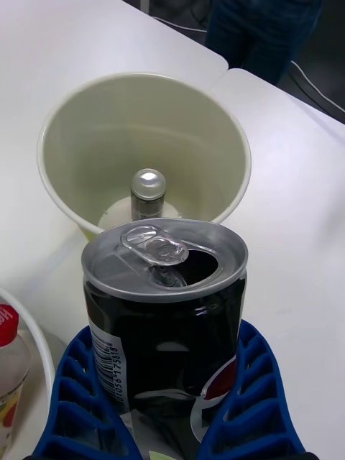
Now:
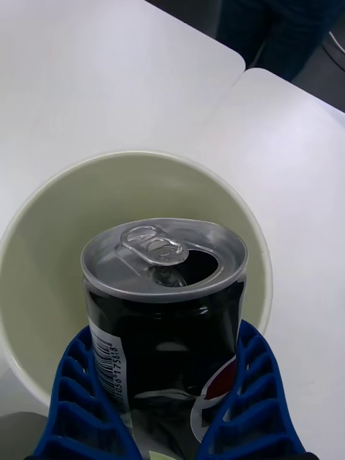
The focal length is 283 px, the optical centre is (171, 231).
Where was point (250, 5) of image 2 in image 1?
[231, 28]
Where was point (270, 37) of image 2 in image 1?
[249, 55]
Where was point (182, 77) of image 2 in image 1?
[175, 72]
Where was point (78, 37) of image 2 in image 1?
[87, 37]
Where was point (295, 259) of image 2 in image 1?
[273, 212]
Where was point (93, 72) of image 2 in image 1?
[99, 64]
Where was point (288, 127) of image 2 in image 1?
[264, 112]
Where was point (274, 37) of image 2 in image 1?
[252, 56]
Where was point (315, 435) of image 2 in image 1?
[295, 354]
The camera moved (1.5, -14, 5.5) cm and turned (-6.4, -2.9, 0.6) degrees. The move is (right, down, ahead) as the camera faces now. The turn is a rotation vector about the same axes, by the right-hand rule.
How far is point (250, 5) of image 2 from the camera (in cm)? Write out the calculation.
In image 1: (231, 28)
Lens distortion: small
Corrected for the turn = (231, 28) rotated by (6.4, 2.9, -0.6) degrees = (250, -28)
Shift in y = -28 - 5 = -33 px
Pixels from centre = -28 - 231 = -259 px
Depth = (focal length * move down - pixels from centre * move ahead) / shift = (283 * (-14) - (-259) * 5.5) / (-33) = (-3962 - (-1424.5)) / (-33) = -2537.5 / (-33) = 76.9 cm
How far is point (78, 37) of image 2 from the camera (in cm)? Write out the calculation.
In image 1: (87, 37)
Lens distortion: small
Corrected for the turn = (87, 37) rotated by (6.4, 2.9, -0.6) degrees = (93, -9)
Shift in y = -9 - 37 = -46 px
Pixels from centre = -9 - 231 = -240 px
Depth = (focal length * move down - pixels from centre * move ahead) / shift = (283 * (-14) - (-240) * 5.5) / (-46) = (-3962 - (-1320)) / (-46) = -2642 / (-46) = 57.4 cm
